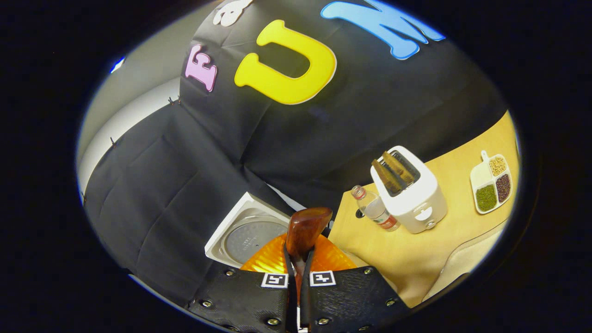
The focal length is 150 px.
Camera-to-point [311, 64] range?

33.1 cm

What is the distance between point [326, 77] and the wooden spoon at [303, 231], measured point to point?

44.6 cm

How far is the small plastic bottle at [375, 209] to the white toaster at [409, 199]?

9.8 cm

What is the Euclidean distance between point [216, 196] and point [267, 63]?

97.7 cm

Which of point [240, 70] and the white toaster at [409, 199] is at the front, depth-wise?

the white toaster at [409, 199]

What distance is there between point [219, 212] and point [206, 234]?

24.0 cm

Has the small plastic bottle at [375, 209] got more than 20 cm of space between it and the camera? (yes/no)

yes

